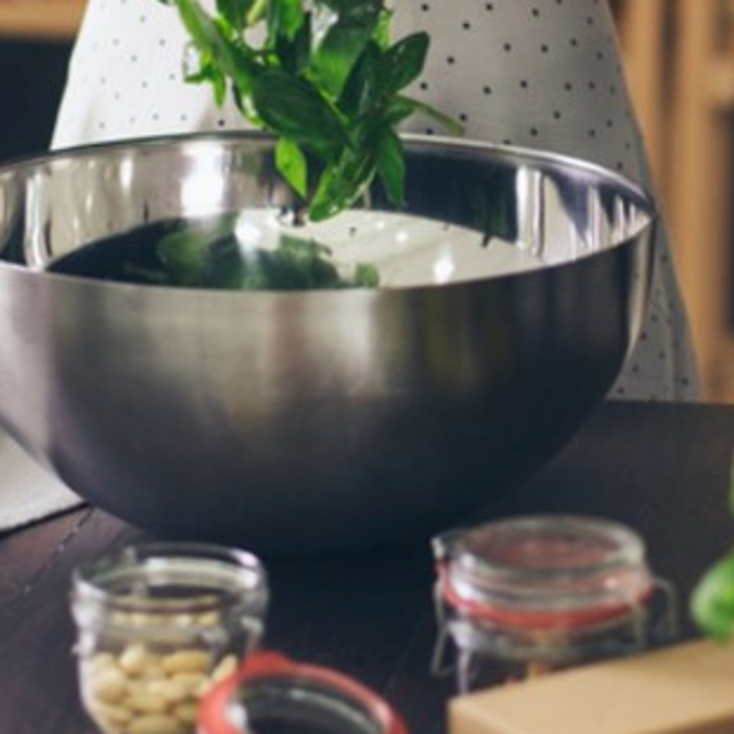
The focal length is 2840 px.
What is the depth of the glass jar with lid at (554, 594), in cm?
110.4
